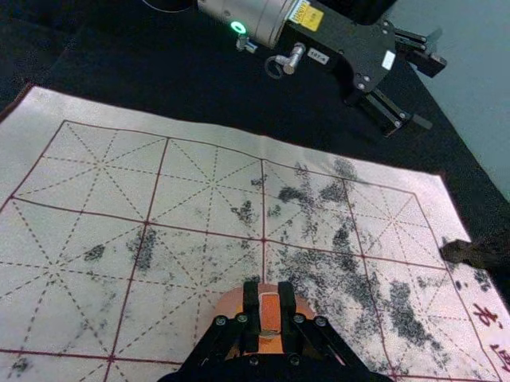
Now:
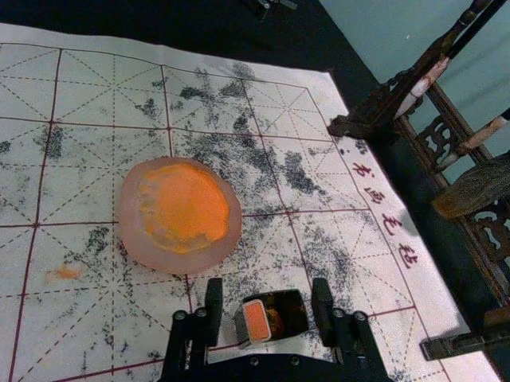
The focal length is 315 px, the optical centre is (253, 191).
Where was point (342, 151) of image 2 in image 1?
[458, 285]
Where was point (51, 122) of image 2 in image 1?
[146, 222]
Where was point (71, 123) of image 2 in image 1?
[165, 226]
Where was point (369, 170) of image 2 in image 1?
[495, 317]
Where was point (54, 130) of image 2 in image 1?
[148, 233]
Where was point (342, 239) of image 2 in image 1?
out of view
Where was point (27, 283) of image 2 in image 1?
out of view
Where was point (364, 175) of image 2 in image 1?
[489, 324]
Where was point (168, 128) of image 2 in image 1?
[263, 240]
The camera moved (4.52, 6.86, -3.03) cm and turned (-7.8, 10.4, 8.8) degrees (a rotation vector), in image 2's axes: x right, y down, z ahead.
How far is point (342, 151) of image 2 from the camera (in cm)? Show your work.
Same point in image 1: (458, 285)
Lens distortion: small
Without the rotation = (458, 285) rotated by (7.8, -10.4, -8.8) degrees = (388, 209)
Parallax in y = 209 - 151 = 58 px
Pixels from centre = 209 - 191 = 18 px
Depth = (focal length * move down - pixels from centre * move ahead) / parallax = (315 * 6.86 - 18 * (-3.03)) / 58 = (2160.9 - (-54.54)) / 58 = 2215.44 / 58 = 38.2 cm
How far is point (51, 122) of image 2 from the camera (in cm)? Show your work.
Same point in image 1: (146, 222)
Lens distortion: small
Without the rotation = (146, 222) rotated by (7.8, -10.4, -8.8) degrees = (82, 202)
Parallax in y = 202 - 122 = 80 px
Pixels from centre = 202 - 191 = 11 px
Depth = (focal length * move down - pixels from centre * move ahead) / parallax = (315 * 6.86 - 11 * (-3.03)) / 80 = (2160.9 - (-33.33)) / 80 = 2194.23 / 80 = 27.4 cm
